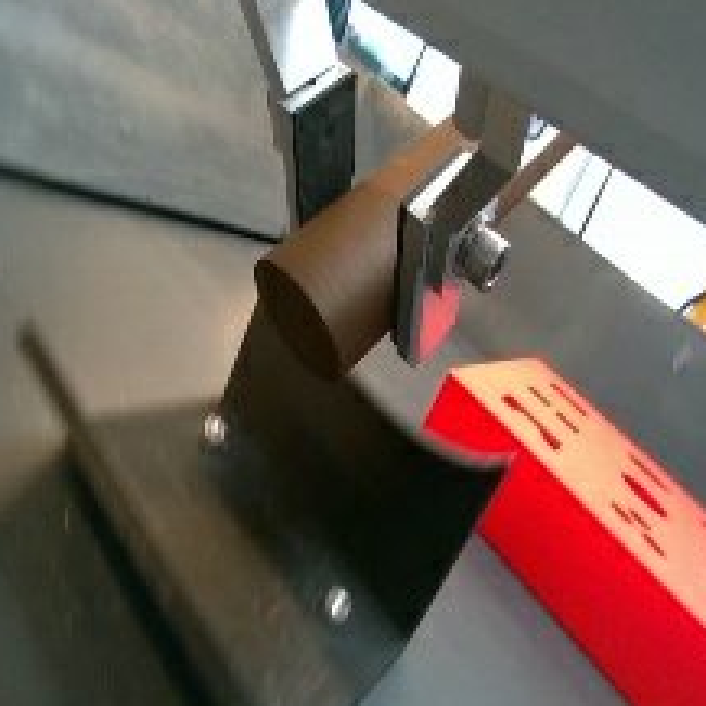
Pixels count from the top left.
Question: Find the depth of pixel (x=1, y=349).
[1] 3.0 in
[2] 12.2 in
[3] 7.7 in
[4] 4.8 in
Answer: [3] 7.7 in

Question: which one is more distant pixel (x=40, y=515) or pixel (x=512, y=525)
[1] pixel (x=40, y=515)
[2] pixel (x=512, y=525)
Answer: [2] pixel (x=512, y=525)

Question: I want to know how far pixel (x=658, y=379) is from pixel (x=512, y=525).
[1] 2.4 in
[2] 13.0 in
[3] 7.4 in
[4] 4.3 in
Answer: [2] 13.0 in

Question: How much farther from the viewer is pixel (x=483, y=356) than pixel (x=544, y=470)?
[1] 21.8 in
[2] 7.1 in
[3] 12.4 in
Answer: [3] 12.4 in

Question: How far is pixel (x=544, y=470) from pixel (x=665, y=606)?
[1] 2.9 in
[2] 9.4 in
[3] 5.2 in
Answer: [1] 2.9 in

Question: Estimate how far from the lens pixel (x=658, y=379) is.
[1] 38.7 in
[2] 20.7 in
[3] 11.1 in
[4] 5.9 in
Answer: [2] 20.7 in

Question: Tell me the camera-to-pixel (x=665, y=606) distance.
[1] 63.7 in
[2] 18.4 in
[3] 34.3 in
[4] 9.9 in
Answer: [4] 9.9 in

